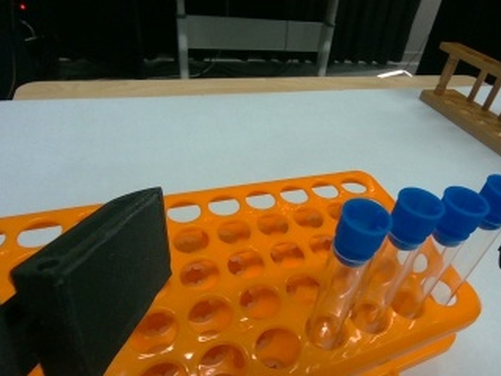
Quick one: is the blue cap near (418, 212) under 0.032 m wide? yes
